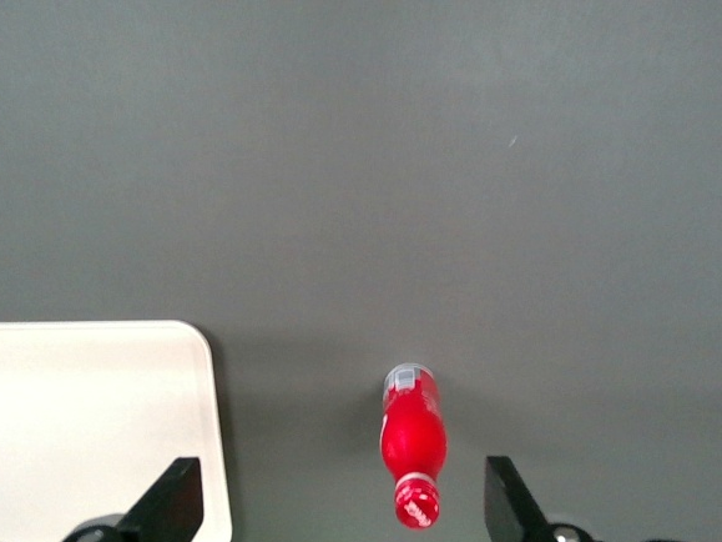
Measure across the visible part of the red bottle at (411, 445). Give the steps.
True span ≈ 4.8 cm
Opposite edges: (380, 445), (445, 445)
Span in pixels = 445 − 380 = 65 px
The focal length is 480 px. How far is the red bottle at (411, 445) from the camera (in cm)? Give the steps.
Distance from the camera = focal length × true span ÷ span in pixels = 480 × 4.8 ÷ 65 = 35.4 cm
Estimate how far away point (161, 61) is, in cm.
41.2
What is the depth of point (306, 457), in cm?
49.3
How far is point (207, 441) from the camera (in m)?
0.49
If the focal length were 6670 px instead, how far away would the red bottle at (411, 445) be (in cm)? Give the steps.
Distance from the camera = focal length × true span ÷ span in pixels = 6670 × 4.8 ÷ 65 = 492.6 cm
